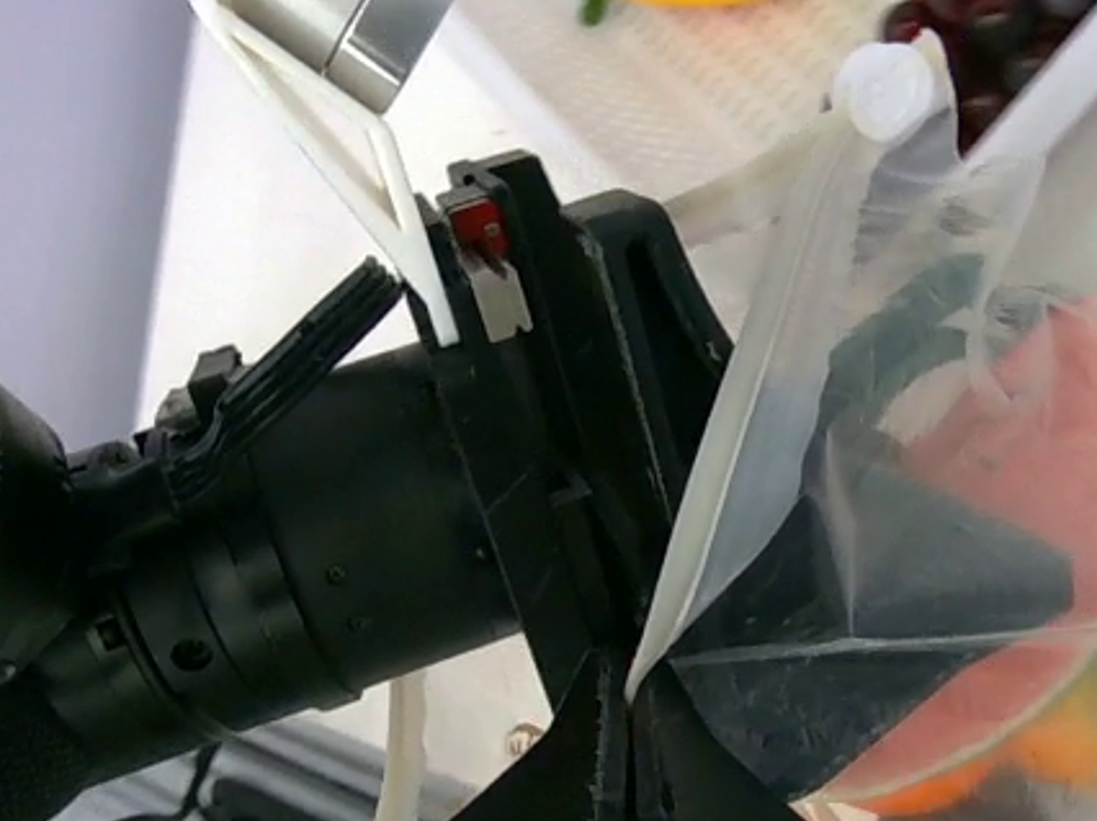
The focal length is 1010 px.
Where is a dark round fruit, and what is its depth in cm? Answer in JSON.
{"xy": [1003, 9], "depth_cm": 31.9}
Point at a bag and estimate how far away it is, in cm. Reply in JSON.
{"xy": [1003, 580], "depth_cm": 19.0}
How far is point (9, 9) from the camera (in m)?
0.650
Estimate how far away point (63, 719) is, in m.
0.165
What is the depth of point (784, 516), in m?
0.160
